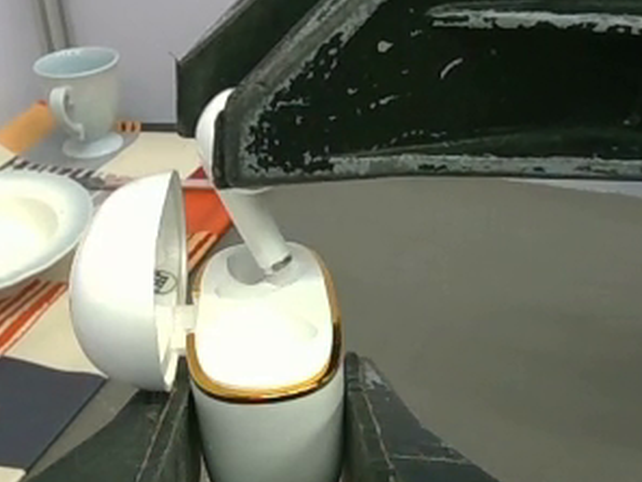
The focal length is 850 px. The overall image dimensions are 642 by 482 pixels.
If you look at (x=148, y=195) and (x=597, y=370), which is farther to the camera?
(x=597, y=370)

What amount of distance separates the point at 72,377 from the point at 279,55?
19.33 inches

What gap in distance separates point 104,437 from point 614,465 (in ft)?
1.465

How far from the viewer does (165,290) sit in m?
0.130

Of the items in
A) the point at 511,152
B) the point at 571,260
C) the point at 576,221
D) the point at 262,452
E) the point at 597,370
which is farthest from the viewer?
the point at 576,221

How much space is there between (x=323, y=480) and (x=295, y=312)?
0.082ft

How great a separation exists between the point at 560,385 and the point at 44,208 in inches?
17.53

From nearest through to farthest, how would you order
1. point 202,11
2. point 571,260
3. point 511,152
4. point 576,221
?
point 511,152, point 571,260, point 576,221, point 202,11

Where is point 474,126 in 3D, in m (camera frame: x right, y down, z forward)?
(0.024, -0.018, 0.136)

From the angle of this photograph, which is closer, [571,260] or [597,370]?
[597,370]

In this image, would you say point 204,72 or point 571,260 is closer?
point 204,72

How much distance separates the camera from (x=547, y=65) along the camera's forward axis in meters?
0.135

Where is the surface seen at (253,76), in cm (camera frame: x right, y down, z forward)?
(-1.0, -2.3, 12.1)

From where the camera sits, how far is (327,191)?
2.590 feet

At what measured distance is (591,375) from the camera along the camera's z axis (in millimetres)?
560

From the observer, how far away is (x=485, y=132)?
137 mm

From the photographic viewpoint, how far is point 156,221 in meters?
0.127

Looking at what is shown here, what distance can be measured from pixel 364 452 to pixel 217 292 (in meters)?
0.041

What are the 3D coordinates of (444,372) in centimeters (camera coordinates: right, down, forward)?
(8.1, 8.8, 56.6)

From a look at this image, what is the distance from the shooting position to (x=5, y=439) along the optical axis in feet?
1.694

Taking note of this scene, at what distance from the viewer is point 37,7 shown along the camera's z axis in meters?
0.966

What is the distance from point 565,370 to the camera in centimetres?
56.3
